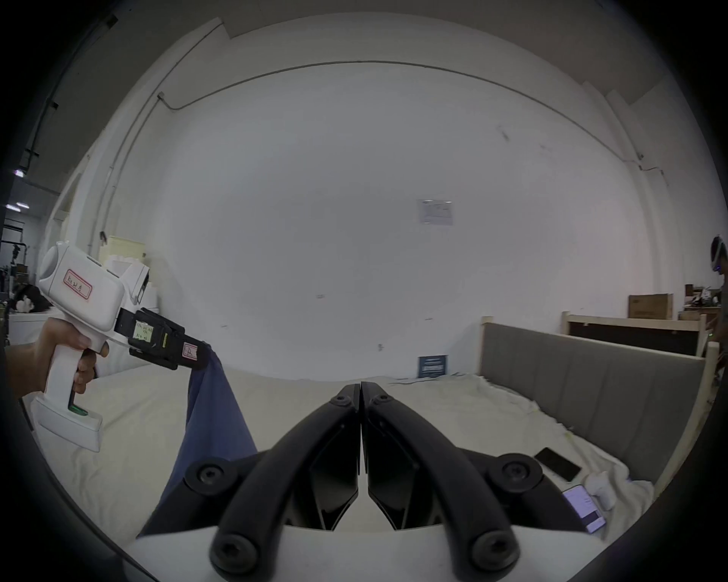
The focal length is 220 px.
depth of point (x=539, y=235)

Around 1187 millimetres.

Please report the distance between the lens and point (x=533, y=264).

The depth is 1182 millimetres.

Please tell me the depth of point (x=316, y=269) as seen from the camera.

The camera is 1184 millimetres from point (x=316, y=269).

